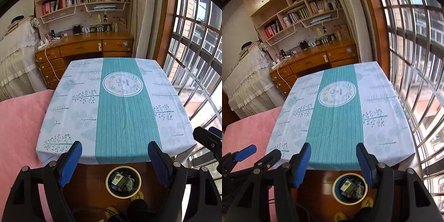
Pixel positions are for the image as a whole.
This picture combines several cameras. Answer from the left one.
How much distance separates the camera from the desk seen at (79, 106)? Reply in plain English.
The depth is 407 mm.
The surface at (72, 189) to the desk seen at (79, 106), how far? Reply in plain English.
My estimate is 837 mm.
How far away from the viewer does the trash seen at (122, 181) sit? Reply in plain English.
Somewhere near 677 mm.
From the camera's point of view, is the surface at (92, 152) or the surface at (76, 177) farther away? Reply in plain English.
The surface at (76, 177) is farther.
